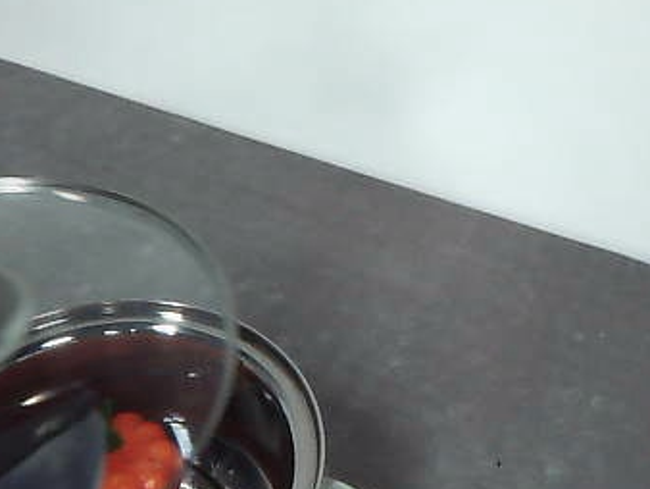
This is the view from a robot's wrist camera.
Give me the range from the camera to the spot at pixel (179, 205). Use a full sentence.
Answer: The z-distance from the camera to the spot at pixel (179, 205) is 0.868 m.
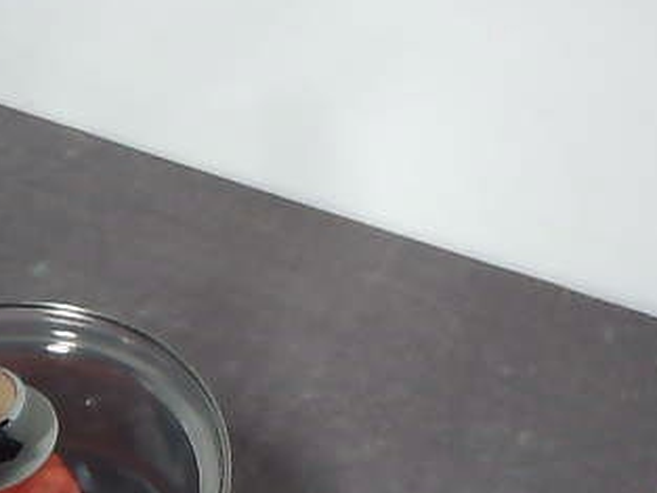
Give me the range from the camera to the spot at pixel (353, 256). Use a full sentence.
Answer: The z-distance from the camera to the spot at pixel (353, 256) is 0.866 m.
